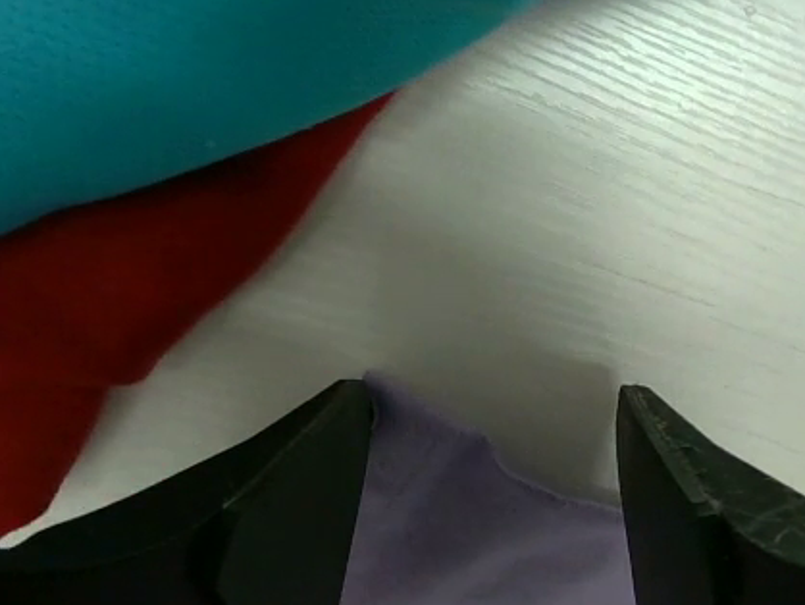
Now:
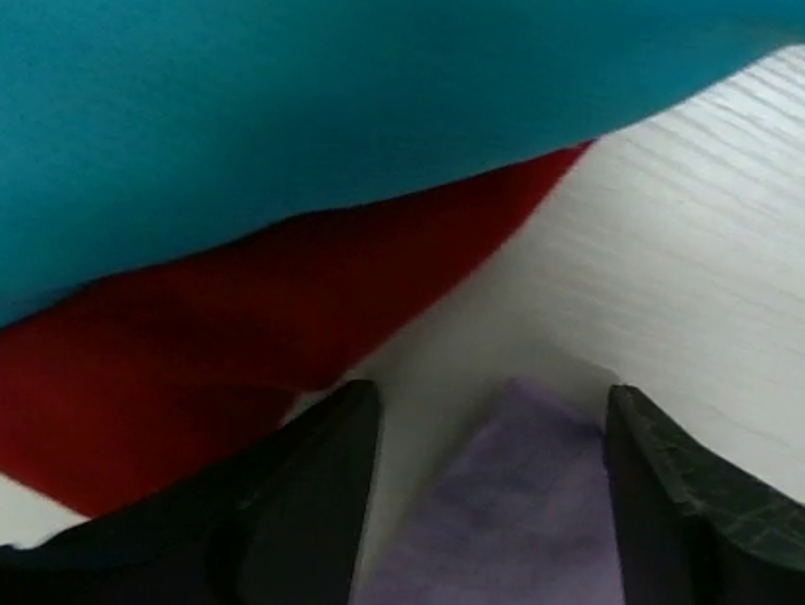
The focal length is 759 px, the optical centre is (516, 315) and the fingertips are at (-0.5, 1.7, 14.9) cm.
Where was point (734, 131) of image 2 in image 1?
[522, 111]
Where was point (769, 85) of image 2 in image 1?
[546, 64]
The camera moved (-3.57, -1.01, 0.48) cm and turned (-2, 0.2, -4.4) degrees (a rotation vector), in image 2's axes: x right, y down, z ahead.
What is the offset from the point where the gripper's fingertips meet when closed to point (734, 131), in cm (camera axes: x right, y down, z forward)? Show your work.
Same point in image 1: (522, 111)
Lens distortion: small
Corrected for the turn = (522, 111) rotated by (2, -0.2, 4.4) degrees = (536, 83)
Shift in x = 536 - 734 = -198 px
Pixels from centre = 536 - 516 = 20 px
Depth = (focal length × move right - pixels from centre × move ahead) / shift = (759 × (-3.57) - 20 × 0.48) / (-198) = (-2709.63 - 9.6) / (-198) = -2719.23 / (-198) = 13.7 cm
Right of the camera = (x - centre x) × depth / focal length = (734 - 516) × 13.7 / 759 = 3.9 cm
Down from the camera = (y - centre y) × depth / focal length = (131 - 315) × 13.7 / 759 = -3.3 cm
From the fingertips = (right, down, depth) - fingertips = (3.9, -3.3, 13.7) - (-0.5, 1.7, 14.9) = (4.4, -5.0, -1.2) cm
Would closing now pinch that exact spot? no
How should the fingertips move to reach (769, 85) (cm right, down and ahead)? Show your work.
Same point in image 1: (546, 64)
Lens distortion: small
Corrected for the turn = (546, 64) rotated by (2, -0.2, 4.4) degrees = (564, 37)
Shift in x = 564 - 769 = -205 px
Pixels from centre = 564 - 516 = 48 px
Depth = (focal length × move right - pixels from centre × move ahead) / shift = (759 × (-3.57) - 48 × 0.48) / (-205) = (-2709.63 - 23.04) / (-205) = -2732.67 / (-205) = 13.3 cm
Right of the camera = (x - centre x) × depth / focal length = (769 - 516) × 13.3 / 759 = 4.4 cm
Down from the camera = (y - centre y) × depth / focal length = (85 - 315) × 13.3 / 759 = -4.0 cm
From the fingertips = (right, down, depth) - fingertips = (4.4, -4.0, 13.3) - (-0.5, 1.7, 14.9) = (4.9, -5.7, -1.6) cm
Would closing now pinch that exact spot? no
